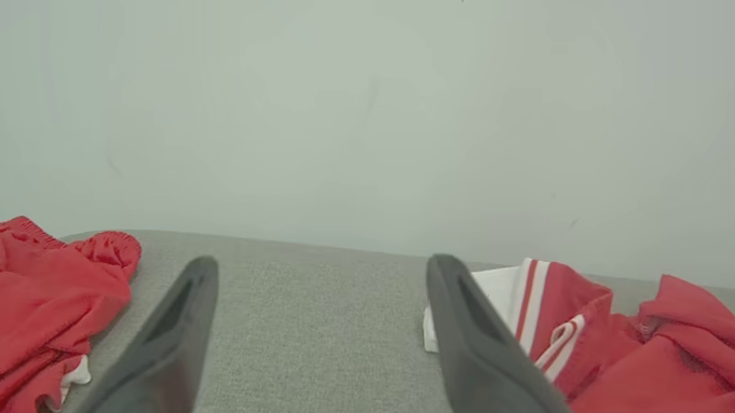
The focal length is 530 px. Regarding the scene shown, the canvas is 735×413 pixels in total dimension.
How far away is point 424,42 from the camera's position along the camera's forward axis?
0.599 m

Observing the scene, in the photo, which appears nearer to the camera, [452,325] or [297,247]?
[452,325]

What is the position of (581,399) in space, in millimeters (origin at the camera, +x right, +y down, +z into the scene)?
(116, 105, 281)

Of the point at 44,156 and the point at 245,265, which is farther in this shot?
the point at 44,156

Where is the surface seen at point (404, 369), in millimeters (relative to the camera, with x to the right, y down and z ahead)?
(23, 102, 318)

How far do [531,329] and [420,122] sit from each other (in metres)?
0.367

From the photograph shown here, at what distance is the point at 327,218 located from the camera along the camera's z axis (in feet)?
2.133

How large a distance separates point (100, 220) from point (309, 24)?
0.357 metres

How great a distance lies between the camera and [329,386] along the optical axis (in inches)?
11.61

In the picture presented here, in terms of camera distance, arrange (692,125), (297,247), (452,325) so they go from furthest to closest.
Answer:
1. (692,125)
2. (297,247)
3. (452,325)

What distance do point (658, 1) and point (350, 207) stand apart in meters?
0.401

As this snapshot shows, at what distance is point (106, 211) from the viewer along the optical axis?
636 mm

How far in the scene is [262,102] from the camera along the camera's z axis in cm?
60.9

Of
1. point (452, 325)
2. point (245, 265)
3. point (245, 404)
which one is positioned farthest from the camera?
point (245, 265)

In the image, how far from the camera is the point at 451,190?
64.6 cm

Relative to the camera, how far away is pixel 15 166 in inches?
24.20

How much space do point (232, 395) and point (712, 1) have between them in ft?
2.090

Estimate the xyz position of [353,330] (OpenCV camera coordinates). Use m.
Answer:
(-0.009, 0.086, 0.350)

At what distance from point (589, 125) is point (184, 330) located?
0.628 meters

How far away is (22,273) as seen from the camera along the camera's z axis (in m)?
0.339

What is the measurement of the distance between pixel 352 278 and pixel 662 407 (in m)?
0.232

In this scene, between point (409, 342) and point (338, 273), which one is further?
point (338, 273)

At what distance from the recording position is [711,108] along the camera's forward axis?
0.629 metres
